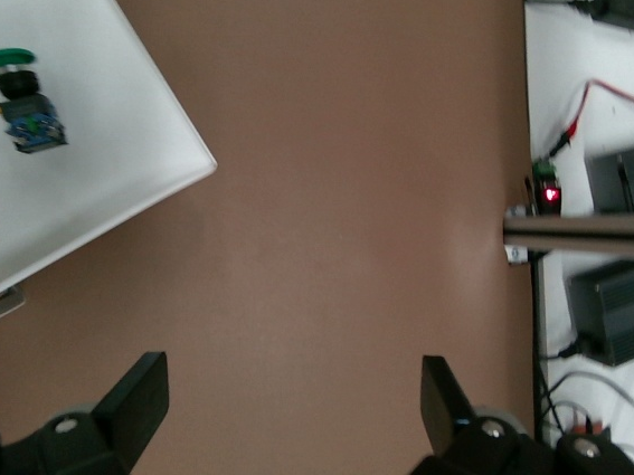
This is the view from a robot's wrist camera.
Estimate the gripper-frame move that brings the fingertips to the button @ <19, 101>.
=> Left: 22.8 cm, up: 12.3 cm, forward: 18.9 cm
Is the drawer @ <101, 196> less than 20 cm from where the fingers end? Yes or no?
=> No
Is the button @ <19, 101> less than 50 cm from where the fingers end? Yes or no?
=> Yes
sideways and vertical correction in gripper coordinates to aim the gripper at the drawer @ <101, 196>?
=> Left: 18.9 cm, up: 4.5 cm
